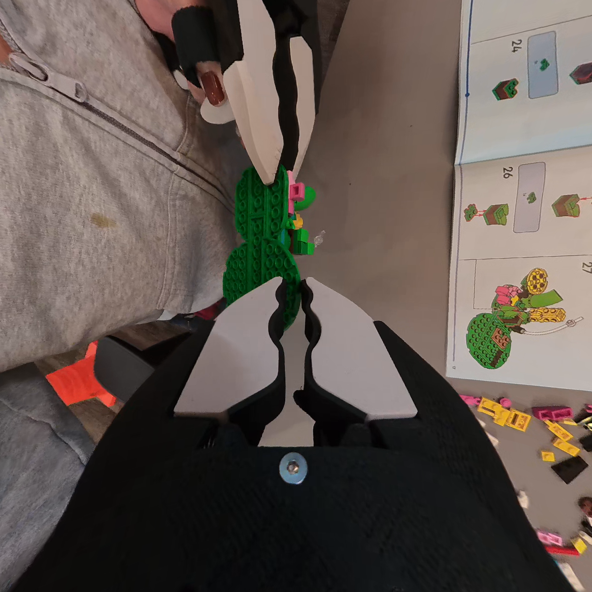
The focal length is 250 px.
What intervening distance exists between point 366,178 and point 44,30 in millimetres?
238

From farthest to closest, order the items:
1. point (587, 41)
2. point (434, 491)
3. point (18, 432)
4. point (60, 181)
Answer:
1. point (18, 432)
2. point (587, 41)
3. point (60, 181)
4. point (434, 491)

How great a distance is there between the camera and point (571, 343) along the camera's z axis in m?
0.208

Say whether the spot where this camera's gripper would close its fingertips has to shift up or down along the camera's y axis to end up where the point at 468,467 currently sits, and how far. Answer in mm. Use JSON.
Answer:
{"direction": "down", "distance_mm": 45}

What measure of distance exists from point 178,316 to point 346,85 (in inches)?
17.20

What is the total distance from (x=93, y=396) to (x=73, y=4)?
1.956 m

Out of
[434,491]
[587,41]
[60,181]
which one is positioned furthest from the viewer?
[587,41]

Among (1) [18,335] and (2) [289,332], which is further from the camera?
(2) [289,332]

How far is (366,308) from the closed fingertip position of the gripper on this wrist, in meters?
0.139

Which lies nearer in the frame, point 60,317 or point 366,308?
point 60,317

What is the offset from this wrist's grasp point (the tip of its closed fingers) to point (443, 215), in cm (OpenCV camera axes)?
(13.7, -6.5, 8.5)

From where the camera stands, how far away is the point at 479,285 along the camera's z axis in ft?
0.736

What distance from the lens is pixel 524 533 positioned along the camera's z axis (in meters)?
0.045

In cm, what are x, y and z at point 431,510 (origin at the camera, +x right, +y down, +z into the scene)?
(2.4, 3.8, 4.4)

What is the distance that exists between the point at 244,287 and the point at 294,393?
0.177 m

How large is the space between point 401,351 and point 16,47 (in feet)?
0.799

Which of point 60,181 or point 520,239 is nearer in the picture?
point 60,181

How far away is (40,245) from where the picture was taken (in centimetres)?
16.4

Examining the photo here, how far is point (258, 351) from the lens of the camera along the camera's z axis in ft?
0.268

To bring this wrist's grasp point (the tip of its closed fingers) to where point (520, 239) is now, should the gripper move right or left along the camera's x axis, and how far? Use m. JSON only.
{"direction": "right", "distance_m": 0.190}

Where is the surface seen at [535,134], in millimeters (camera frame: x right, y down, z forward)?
(187, -127, 194)

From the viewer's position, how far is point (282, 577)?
0.123ft

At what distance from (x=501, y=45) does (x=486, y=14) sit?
30mm

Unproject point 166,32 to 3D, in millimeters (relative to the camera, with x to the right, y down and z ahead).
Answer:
(-89, -181, 170)

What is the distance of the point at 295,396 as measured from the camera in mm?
293

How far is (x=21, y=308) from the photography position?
168mm

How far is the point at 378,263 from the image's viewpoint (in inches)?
9.88
